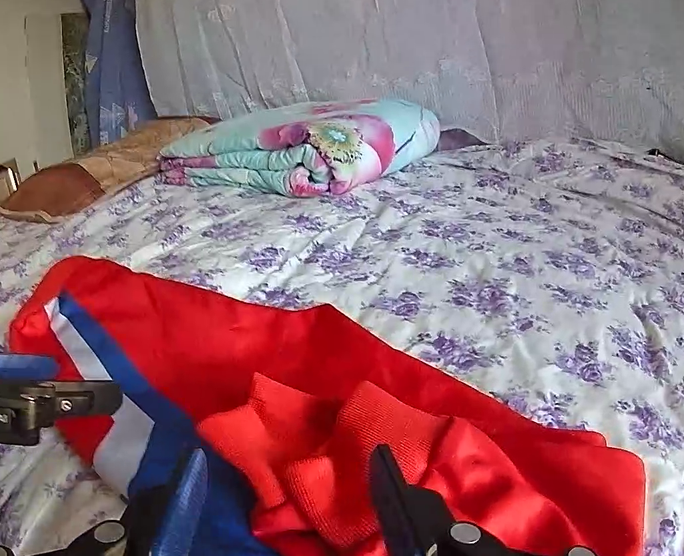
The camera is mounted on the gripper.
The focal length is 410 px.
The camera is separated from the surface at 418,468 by 15 centimeters.
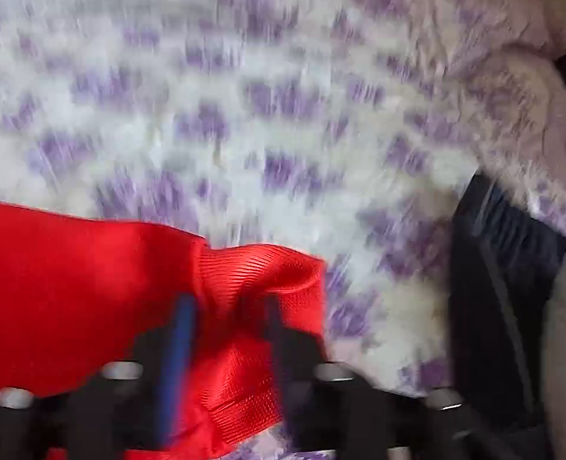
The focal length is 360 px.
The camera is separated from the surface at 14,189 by 18 centimeters.
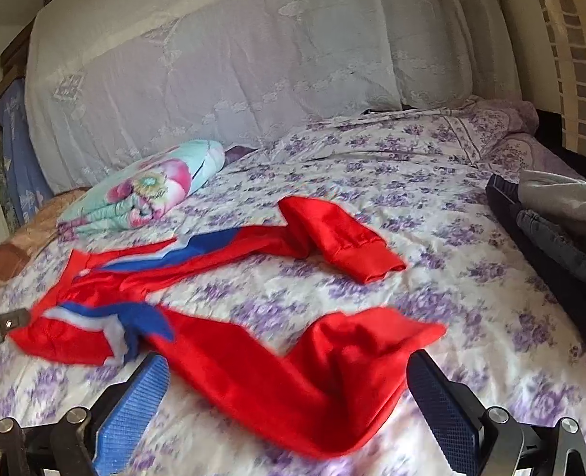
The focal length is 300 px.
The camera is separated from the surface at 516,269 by 26 centimeters.
